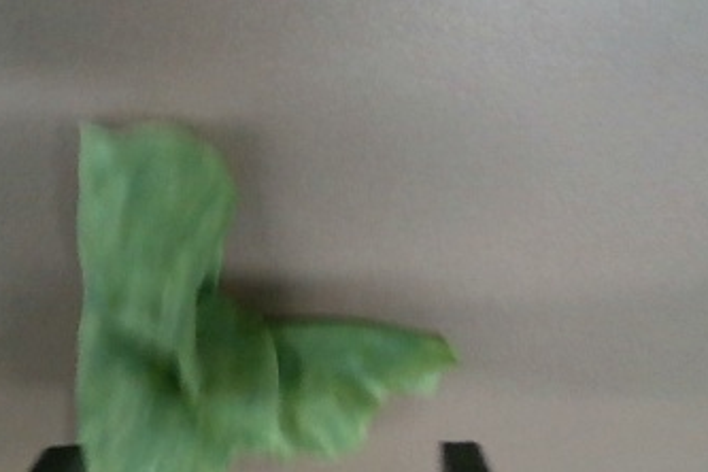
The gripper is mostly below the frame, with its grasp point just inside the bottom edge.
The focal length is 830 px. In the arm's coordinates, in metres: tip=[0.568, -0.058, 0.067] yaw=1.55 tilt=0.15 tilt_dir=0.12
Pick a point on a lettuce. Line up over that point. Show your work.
Lettuce: pixel (188, 339)
Going straight down, the gripper lands at: (270, 335)
Gap right in the image ≈ -0.020 m
Gap up in the image ≈ 0.004 m
Image right, in the arm's axes = (cos(yaw), sin(yaw)) = (cos(1.55), sin(1.55)) = (0.021, 1.000)
Image up, in the arm's axes = (-sin(yaw), cos(yaw)) = (-1.000, 0.021)
Move = gap right × image right + gap up × image up = -0.020 × (0.021, 1.000) + 0.004 × (-1.000, 0.021) = (-0.004, -0.020) m
New position = tip + move = (0.568, -0.058) + (-0.004, -0.020) = (0.564, -0.078) m
Distance to move = √((-0.004)² + (-0.020)²) = 0.02040 m
Lined up before the move (within 0.02 m)? 0.02040 ≥ 0.02, so no
